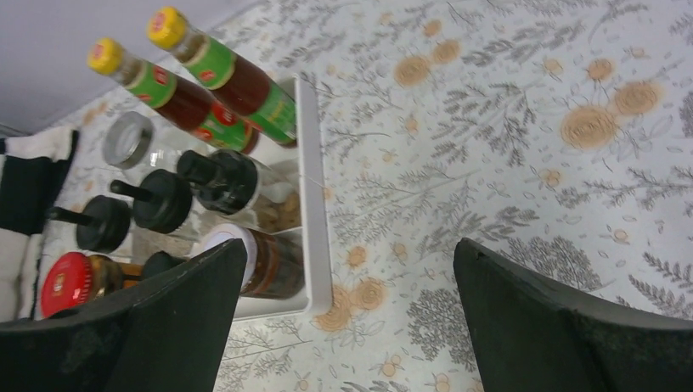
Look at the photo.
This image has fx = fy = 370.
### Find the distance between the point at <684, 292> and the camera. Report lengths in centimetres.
~24.6 centimetres.

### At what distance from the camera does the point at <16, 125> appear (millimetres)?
~801 millimetres.

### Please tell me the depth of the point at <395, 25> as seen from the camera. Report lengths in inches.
~17.0 inches.

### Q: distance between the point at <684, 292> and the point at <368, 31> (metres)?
~0.392 metres.

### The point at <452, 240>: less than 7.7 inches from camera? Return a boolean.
False

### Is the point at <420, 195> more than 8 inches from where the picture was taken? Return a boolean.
True

